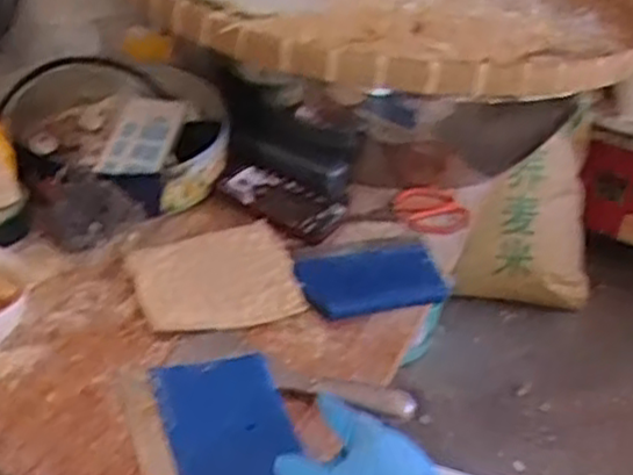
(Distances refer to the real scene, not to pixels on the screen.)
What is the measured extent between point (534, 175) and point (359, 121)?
70.6cm

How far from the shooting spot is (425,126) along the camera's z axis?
3.322ft

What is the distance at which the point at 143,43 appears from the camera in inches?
46.59

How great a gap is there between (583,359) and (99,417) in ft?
3.989

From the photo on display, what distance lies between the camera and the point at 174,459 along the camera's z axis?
2.061 ft

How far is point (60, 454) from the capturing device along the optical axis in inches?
24.83

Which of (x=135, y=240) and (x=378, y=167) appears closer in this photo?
(x=135, y=240)

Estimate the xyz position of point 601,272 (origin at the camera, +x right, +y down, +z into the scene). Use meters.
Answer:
(0.627, 0.077, 1.792)

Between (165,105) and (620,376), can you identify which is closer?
(165,105)

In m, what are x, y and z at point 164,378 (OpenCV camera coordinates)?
(-0.133, 0.123, 0.699)

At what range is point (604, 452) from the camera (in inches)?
56.92

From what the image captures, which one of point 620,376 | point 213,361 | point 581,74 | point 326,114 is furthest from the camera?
point 620,376

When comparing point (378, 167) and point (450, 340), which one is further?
point (450, 340)

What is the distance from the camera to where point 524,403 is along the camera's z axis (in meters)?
1.523

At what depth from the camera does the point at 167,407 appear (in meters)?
0.669

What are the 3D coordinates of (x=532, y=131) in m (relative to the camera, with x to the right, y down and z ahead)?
(0.281, -0.138, 1.057)

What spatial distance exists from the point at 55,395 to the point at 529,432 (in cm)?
102.0

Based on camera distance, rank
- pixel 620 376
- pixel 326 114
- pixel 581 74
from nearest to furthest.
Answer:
1. pixel 581 74
2. pixel 326 114
3. pixel 620 376

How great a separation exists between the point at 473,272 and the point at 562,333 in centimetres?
22.6

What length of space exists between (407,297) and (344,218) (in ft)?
0.557

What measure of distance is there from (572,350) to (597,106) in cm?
49.4

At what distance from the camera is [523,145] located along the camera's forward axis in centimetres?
110.2

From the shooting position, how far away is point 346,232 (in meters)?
0.945
